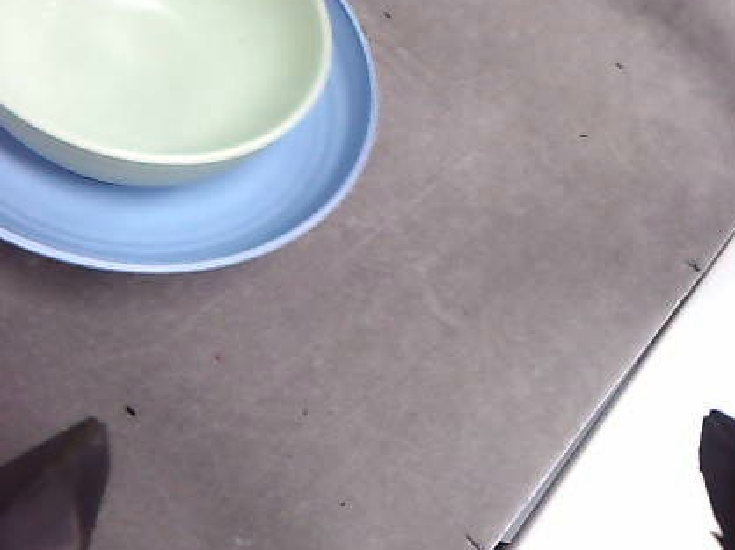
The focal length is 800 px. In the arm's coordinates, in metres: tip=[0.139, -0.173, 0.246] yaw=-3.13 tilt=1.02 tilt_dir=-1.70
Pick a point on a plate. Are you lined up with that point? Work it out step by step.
Plate: pixel (181, 218)
Where the gripper would land if lowered straight down: below the image
Gap right in the image ≈ -0.065 m
Gap up in the image ≈ 0.180 m
Image right, in the arm's axes = (cos(yaw), sin(yaw)) = (cos(-3.13), sin(-3.13)) = (-1.000, -0.012)
Image up, in the arm's axes = (-sin(yaw), cos(yaw)) = (0.012, -1.000)
Move = gap right × image right + gap up × image up = -0.065 × (-1.000, -0.012) + 0.180 × (0.012, -1.000) = (0.067, -0.179) m
Goal = tip + move = (0.139, -0.173) + (0.067, -0.179) = (0.206, -0.352) m
Distance to move = √(0.067² + (-0.179)²) = 0.191 m
Lined up (within 0.02 m)? 0.191 ≥ 0.02, so no
